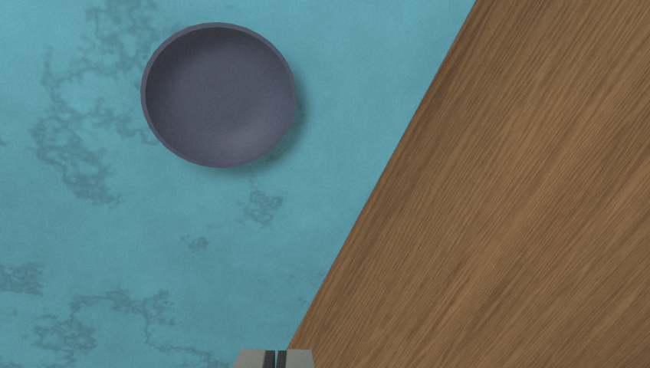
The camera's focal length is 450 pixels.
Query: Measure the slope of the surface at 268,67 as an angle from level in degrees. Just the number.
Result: 39
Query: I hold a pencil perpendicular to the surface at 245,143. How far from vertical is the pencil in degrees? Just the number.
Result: 43
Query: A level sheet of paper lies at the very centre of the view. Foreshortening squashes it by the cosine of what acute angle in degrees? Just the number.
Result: 34
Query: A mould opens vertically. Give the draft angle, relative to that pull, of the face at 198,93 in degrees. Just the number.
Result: 90
